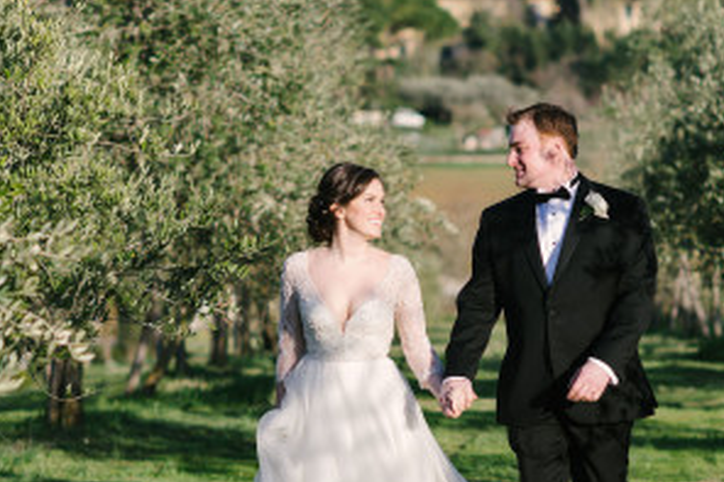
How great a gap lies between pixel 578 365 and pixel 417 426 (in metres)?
1.14

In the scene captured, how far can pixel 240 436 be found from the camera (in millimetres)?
23904

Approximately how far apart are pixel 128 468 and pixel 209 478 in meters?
1.19

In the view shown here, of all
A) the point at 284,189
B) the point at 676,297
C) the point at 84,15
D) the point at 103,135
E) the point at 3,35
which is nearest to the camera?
the point at 3,35

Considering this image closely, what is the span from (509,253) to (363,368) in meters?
1.15

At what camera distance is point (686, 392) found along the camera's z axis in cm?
3042

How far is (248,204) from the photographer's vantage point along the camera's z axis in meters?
19.4

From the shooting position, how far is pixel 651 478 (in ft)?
60.3

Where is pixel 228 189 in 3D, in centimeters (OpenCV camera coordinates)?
(-160, -61, 1924)

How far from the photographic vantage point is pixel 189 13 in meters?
19.4

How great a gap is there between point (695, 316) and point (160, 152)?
148 feet

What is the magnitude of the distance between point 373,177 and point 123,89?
4160 mm

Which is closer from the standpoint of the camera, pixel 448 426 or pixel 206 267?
pixel 206 267

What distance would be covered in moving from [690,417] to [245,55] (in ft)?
33.1

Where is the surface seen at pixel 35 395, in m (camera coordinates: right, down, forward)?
(-7.33, 3.46, 35.63)

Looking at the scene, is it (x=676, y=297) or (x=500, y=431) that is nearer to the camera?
(x=500, y=431)

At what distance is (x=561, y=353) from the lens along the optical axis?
865 cm

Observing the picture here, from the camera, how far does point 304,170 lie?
2398 centimetres

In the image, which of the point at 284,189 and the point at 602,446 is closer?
the point at 602,446

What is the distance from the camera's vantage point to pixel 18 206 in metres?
11.1

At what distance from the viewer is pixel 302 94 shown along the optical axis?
22881mm

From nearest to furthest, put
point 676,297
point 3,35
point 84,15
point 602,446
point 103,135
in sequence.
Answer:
1. point 602,446
2. point 3,35
3. point 103,135
4. point 84,15
5. point 676,297

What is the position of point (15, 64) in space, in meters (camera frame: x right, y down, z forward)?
(-2.44, -1.24, 11.35)
